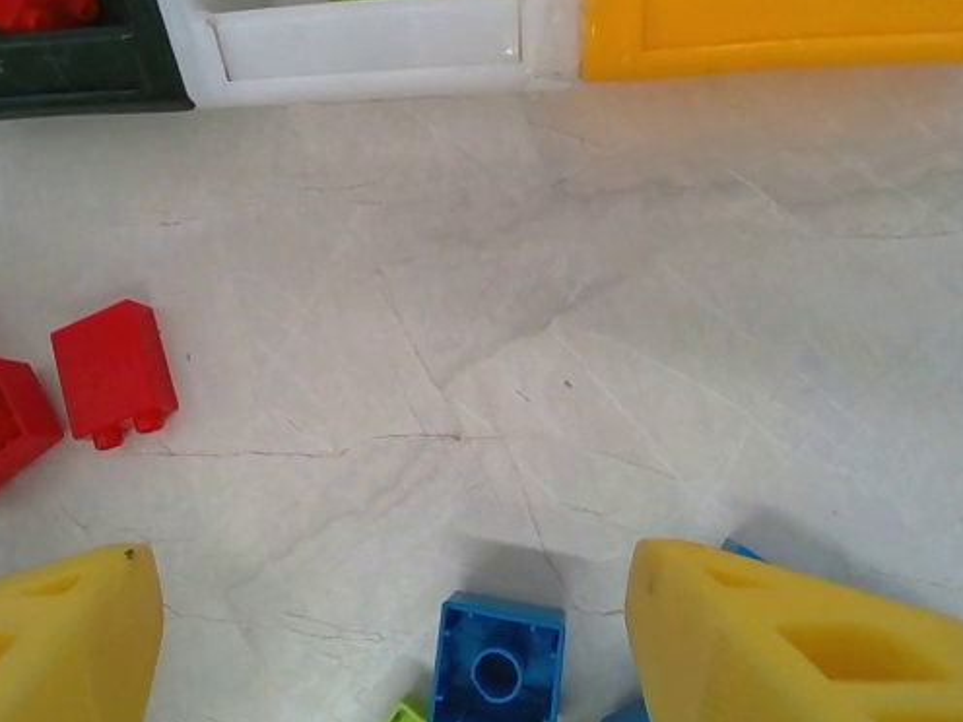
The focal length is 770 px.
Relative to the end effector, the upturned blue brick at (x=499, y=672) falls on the right.
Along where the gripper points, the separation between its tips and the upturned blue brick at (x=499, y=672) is 2.6 inches.
